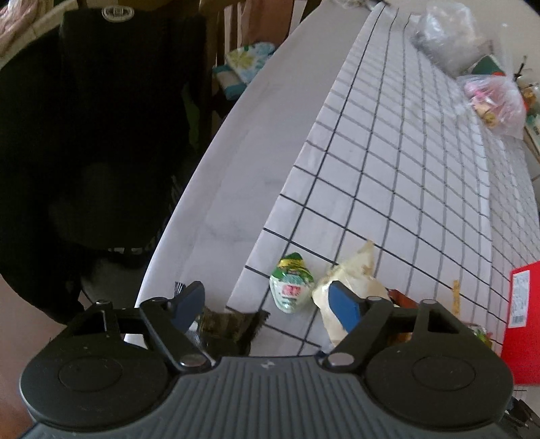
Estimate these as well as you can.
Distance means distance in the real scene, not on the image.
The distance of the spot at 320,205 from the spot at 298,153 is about 6.2 cm.
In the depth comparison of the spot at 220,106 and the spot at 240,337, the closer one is the spot at 240,337.
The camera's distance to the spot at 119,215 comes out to 39.1 cm.
